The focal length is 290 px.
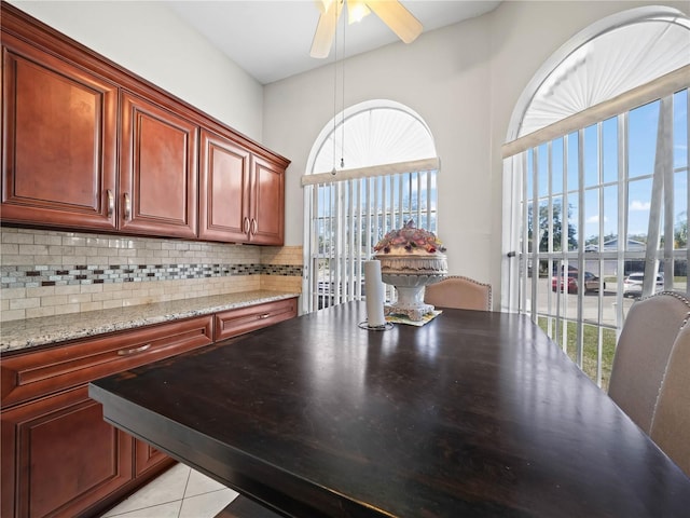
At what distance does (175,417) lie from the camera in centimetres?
52

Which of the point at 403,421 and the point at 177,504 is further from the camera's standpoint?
the point at 177,504

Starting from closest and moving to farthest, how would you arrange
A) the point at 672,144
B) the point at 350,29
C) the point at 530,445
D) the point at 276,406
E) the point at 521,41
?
the point at 530,445
the point at 276,406
the point at 672,144
the point at 521,41
the point at 350,29

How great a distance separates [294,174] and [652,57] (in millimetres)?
2777

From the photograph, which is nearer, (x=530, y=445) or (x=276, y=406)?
(x=530, y=445)

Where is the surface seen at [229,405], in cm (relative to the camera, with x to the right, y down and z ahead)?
(-23, 29, 57)

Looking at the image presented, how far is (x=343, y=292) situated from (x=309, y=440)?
2.48 m

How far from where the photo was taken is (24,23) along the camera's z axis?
131cm

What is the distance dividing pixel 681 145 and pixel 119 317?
3.06 m

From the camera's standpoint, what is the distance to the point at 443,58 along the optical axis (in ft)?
8.12

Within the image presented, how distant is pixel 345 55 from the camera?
9.37 ft

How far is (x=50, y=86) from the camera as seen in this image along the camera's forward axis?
4.62 ft

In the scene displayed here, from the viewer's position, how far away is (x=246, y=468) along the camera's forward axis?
425 mm

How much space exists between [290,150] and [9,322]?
2.58 meters

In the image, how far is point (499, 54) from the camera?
2.25 metres

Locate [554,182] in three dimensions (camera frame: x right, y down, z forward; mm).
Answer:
(1461, -529, 2016)

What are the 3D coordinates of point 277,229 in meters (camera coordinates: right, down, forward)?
(-0.73, -0.32, 3.12)

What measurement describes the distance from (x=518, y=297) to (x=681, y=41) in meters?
1.64

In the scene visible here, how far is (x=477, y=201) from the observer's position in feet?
7.75

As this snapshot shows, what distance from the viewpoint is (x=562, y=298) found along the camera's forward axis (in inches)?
78.0

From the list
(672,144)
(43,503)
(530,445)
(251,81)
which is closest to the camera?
(530,445)

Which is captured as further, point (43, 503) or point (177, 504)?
point (177, 504)

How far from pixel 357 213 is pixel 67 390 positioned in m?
2.34
